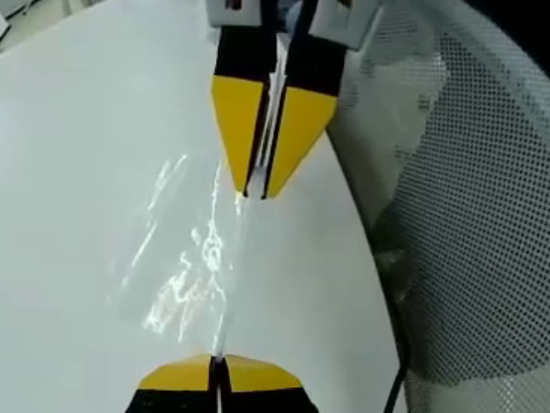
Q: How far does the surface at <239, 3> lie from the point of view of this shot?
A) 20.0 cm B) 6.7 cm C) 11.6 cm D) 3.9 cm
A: C) 11.6 cm
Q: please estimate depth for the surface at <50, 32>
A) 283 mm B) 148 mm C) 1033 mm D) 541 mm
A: D) 541 mm
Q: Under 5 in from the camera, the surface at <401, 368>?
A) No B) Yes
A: A) No
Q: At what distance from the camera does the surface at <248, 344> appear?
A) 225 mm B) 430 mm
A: A) 225 mm
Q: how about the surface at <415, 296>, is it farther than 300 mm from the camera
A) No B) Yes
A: A) No
